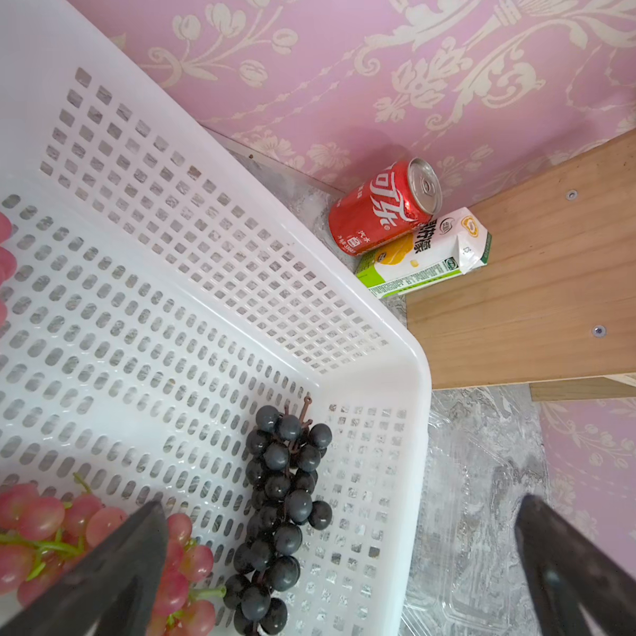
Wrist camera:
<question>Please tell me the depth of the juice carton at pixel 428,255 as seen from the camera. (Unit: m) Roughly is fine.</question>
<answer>0.36 meters.</answer>
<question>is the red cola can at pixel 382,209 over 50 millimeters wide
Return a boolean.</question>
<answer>True</answer>
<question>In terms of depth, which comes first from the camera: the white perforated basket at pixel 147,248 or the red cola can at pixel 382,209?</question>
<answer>The white perforated basket.</answer>
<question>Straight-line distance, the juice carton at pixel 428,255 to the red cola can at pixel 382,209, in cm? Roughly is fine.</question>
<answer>6 centimeters.</answer>
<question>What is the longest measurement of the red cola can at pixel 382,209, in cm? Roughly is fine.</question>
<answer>12 centimeters.</answer>
